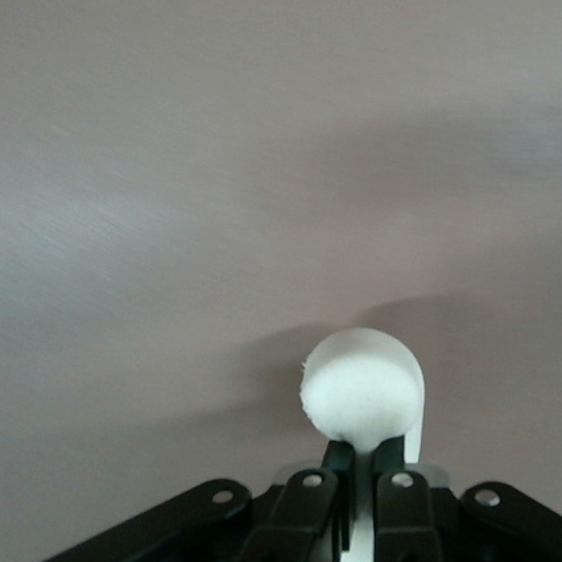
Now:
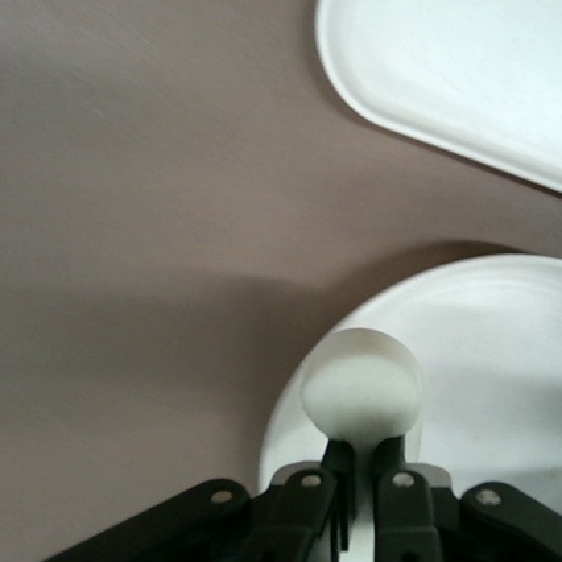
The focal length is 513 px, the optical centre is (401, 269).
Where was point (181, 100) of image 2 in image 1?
out of view
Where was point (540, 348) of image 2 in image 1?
out of view
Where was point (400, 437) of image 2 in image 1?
on the gripper
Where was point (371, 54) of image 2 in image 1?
out of view
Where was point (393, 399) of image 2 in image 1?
moved
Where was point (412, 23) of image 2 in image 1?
out of view
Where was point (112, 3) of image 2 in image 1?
out of view
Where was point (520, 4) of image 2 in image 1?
out of view
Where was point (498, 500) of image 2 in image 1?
on the gripper
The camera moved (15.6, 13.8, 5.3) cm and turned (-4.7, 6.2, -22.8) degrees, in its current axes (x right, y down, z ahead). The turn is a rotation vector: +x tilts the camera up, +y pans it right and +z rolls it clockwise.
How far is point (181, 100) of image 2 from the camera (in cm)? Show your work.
Match in image 1: out of view, so can't triangulate
Estimated depth ≈ 18.6 cm
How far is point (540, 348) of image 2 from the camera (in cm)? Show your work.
Match in image 1: out of view, so can't triangulate
Estimated depth ≈ 23.1 cm
